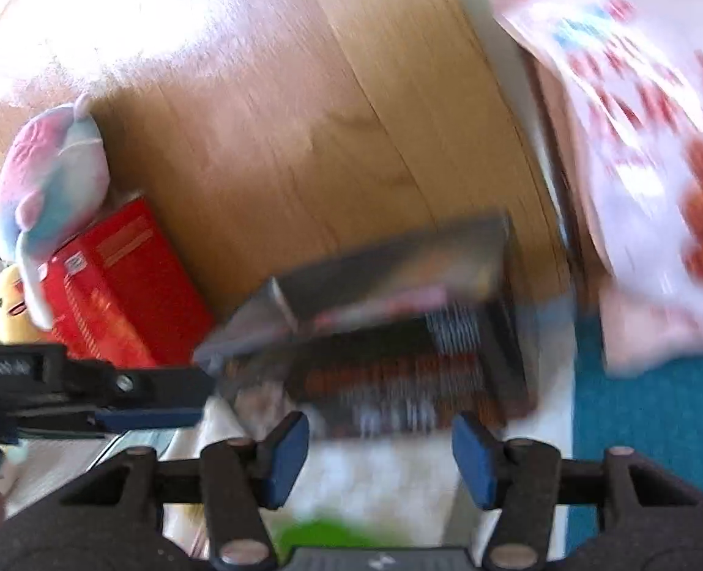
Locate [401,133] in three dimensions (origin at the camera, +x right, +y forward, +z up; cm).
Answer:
(3.5, 31.8, 11.1)

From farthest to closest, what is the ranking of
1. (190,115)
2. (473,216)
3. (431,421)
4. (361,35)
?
(190,115) > (473,216) > (361,35) > (431,421)

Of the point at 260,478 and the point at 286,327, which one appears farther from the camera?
the point at 286,327

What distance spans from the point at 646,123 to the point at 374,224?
0.239m

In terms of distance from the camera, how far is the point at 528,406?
223 millimetres

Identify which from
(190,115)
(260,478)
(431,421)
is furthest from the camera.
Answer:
(190,115)

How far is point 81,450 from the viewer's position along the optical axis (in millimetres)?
402

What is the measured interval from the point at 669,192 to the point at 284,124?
278 mm

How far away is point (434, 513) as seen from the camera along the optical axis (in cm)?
19.3

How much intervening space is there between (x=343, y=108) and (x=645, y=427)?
0.285m

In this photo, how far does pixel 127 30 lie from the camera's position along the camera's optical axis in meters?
0.349

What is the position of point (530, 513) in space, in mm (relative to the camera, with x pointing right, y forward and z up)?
(29, 63, -37)

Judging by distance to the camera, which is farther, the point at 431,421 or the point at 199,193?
the point at 199,193

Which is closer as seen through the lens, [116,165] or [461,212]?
[461,212]

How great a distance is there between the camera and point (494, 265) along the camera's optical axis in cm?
22.3

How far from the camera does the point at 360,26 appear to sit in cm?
27.6

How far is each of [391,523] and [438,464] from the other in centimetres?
4.1

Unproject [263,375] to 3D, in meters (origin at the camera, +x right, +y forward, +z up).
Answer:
(-0.054, 0.269, -0.054)

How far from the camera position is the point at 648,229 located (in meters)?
0.189

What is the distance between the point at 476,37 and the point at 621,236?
155 millimetres

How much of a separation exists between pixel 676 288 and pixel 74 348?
1.838 ft

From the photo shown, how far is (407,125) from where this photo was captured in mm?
313

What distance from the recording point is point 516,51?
26.3 cm
